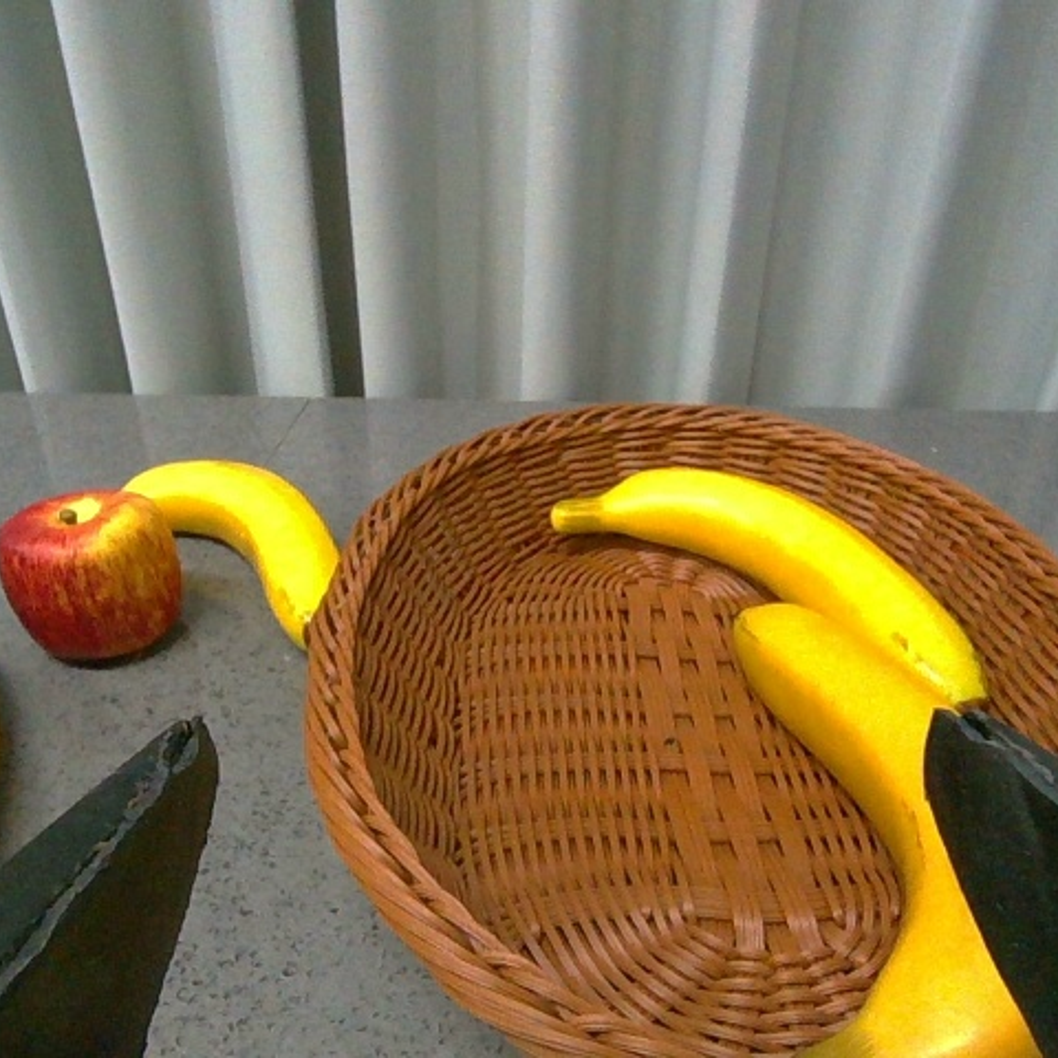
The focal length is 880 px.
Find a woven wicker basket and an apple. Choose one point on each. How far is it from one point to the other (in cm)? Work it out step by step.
Woven wicker basket: pixel (563, 794), depth ≈ 29.3 cm
Apple: pixel (87, 560), depth ≈ 34.7 cm
Gap across the image ≈ 19.9 cm
Depth gap = 34.7 - 29.3 = 5.4 cm
Total distance = sqrt(gap across the image^2 + depth gap^2) = sqrt(19.9^2 + 5.4^2) = 20.6 cm
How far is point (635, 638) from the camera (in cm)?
36.8
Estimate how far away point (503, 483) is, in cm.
40.9
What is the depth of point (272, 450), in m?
0.567
